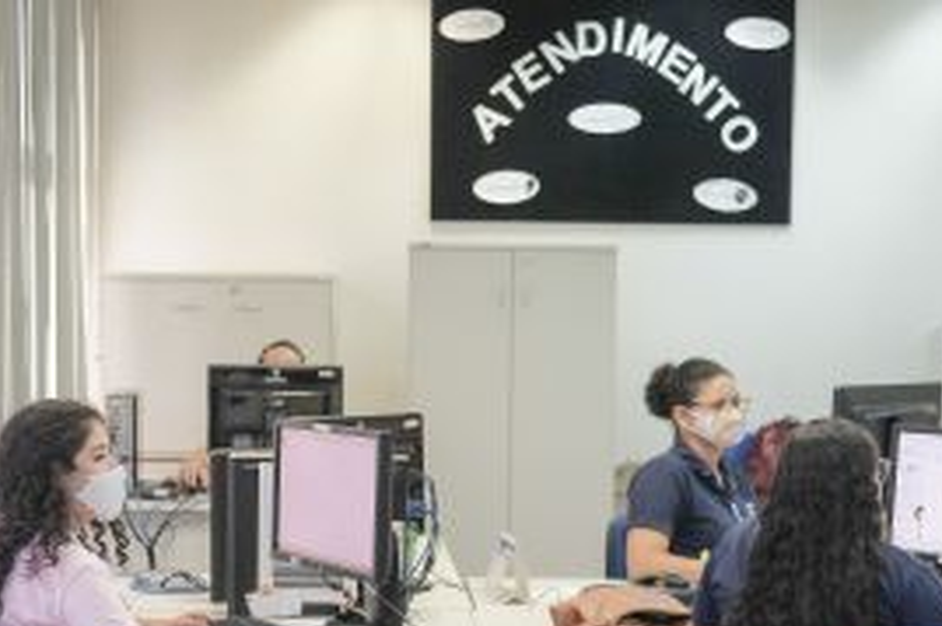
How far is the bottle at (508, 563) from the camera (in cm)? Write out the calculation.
Edges: (507, 531), (507, 603)
Physical size ~ 16.8 cm
Apparent size = 603 - 531 = 72 px
Focal length ~ 2060 px
Distance from the camera = focal length * physical size / apparent size = 2060 * 16.8 / 72 = 480.7 cm
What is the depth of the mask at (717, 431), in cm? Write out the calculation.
Edges: (691, 429), (744, 429)
Physical size ~ 13.8 cm
Apparent size = 744 - 691 = 53 px
Distance from the camera = focal length * physical size / apparent size = 2060 * 13.8 / 53 = 536.4 cm
